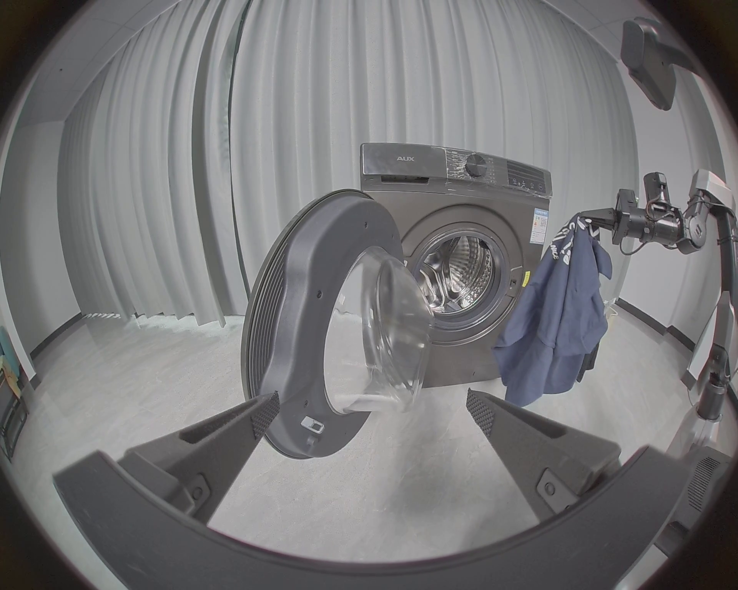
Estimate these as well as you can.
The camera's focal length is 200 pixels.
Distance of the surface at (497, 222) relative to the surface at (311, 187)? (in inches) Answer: 34.8 inches
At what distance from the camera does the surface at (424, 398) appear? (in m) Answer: 0.724 meters
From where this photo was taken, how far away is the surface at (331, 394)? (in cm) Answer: 23.8 centimeters
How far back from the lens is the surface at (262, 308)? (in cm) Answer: 16.0 centimeters
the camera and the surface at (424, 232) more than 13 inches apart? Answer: yep
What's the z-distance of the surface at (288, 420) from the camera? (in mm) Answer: 176 millimeters
